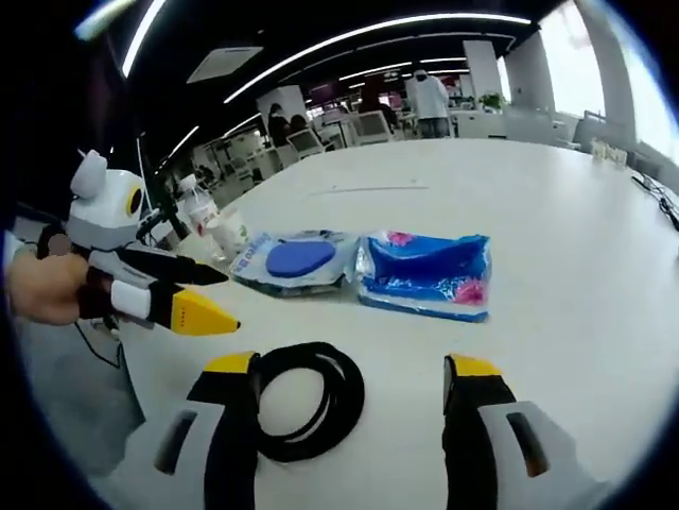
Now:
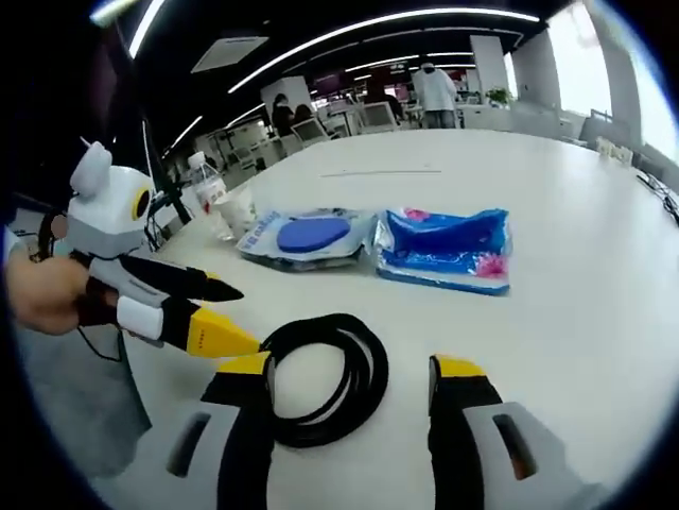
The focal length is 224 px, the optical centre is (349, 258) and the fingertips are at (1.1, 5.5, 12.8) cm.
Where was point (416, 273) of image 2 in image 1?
[396, 300]
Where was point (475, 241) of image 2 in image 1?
[456, 266]
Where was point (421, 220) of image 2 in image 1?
[404, 244]
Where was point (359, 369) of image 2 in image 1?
[337, 392]
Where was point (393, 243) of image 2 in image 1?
[374, 270]
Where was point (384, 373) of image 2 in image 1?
[360, 395]
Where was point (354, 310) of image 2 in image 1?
[333, 339]
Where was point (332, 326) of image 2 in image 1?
[313, 352]
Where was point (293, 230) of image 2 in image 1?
[281, 253]
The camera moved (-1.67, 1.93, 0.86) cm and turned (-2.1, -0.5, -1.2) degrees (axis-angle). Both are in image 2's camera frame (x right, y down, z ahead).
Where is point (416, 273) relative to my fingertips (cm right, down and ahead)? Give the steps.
Match in image 1: (396, 300)
Lens distortion: small
With the camera's turn undone = (396, 300) rotated by (2.1, 0.5, 1.2) degrees = (397, 293)
Disparity in y = 293 - 273 = 20 px
Pixels from centre = 293 - 258 = 35 px
Depth = (focal length × move down - pixels from centre × move ahead) / disparity = (224 × 1.93 - 35 × 0.86) / 20 = (432.32 - 30.1) / 20 = 402.22 / 20 = 20.1 cm
Right of the camera ≈ 6.2 cm
Down from the camera ≈ 1.4 cm
Offset = (right, down, depth) - fingertips = (6.2, 1.4, 20.1) - (1.1, 5.5, 12.8) = (5.1, -4.1, 7.3) cm
Would the fingertips close on that exact spot? no
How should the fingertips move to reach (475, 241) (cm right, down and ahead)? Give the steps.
Match in image 1: (456, 266)
Lens distortion: too large to triangulate
Depth ≈ 18.9 cm
Right of the camera ≈ 12.0 cm
Down from the camera ≈ -1.6 cm
Offset = (right, down, depth) - fingertips = (12.0, -1.6, 18.9) - (1.1, 5.5, 12.8) = (10.9, -7.1, 6.1) cm
Would the fingertips close on that exact spot? no
